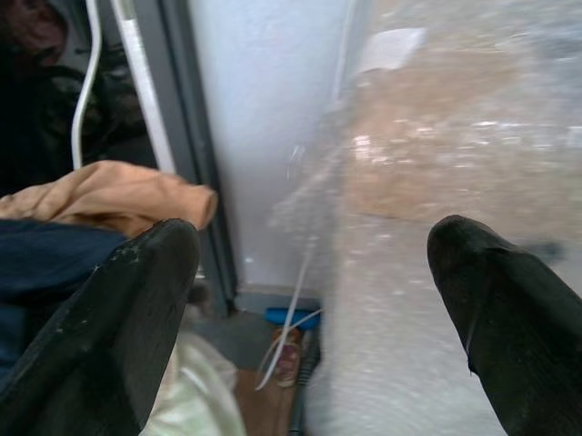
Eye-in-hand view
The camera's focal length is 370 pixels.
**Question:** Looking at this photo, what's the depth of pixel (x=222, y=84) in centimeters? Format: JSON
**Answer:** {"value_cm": 66.2}

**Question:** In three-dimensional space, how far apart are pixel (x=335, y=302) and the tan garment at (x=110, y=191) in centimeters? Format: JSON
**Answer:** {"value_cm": 27.2}

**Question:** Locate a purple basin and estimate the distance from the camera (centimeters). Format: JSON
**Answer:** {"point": null, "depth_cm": null}

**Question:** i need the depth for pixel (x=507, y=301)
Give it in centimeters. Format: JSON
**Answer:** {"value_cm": 6.7}

